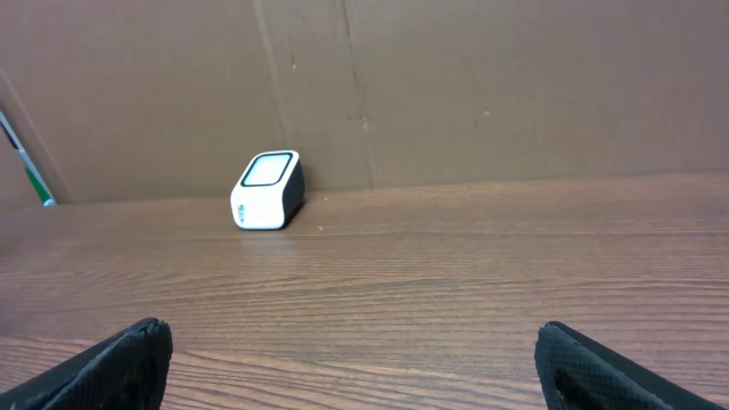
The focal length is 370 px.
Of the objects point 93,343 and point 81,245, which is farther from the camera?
point 81,245

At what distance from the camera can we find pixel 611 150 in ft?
1.766

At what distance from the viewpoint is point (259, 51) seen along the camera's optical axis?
606mm

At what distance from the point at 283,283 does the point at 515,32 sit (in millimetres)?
452

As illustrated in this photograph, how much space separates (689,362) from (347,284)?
0.300m

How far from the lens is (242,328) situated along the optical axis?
15.05 inches

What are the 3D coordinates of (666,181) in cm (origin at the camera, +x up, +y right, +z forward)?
(3.1, 42.6, 51.0)

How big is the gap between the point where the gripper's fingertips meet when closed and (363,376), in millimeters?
237

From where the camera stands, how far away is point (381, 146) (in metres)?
0.626

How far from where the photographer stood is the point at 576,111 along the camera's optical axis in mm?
526

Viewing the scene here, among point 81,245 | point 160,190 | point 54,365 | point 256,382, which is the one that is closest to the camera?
point 256,382

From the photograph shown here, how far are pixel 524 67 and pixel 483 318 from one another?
366 mm

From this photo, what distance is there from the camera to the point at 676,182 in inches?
19.79

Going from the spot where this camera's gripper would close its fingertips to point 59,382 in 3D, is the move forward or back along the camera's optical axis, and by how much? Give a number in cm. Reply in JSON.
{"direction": "back", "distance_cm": 3.2}

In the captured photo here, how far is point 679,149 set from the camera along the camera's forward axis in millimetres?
515

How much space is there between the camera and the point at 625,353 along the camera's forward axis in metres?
0.285

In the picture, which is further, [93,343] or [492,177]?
[492,177]

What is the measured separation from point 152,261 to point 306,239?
23.4 cm

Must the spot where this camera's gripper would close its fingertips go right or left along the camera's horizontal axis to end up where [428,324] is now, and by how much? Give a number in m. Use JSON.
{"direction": "right", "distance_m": 0.064}

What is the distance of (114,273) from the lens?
1.732 ft

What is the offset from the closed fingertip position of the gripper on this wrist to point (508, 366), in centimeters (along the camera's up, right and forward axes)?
(-9.5, 11.7, 19.8)

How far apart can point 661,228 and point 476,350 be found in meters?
0.285

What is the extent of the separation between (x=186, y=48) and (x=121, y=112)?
225mm

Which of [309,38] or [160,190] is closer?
[309,38]

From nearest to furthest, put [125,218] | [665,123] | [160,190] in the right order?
[665,123], [125,218], [160,190]

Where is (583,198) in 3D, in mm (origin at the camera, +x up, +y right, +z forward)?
(7, 306, 506)

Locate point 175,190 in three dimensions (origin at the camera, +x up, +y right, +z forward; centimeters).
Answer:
(2.8, -40.0, 79.5)
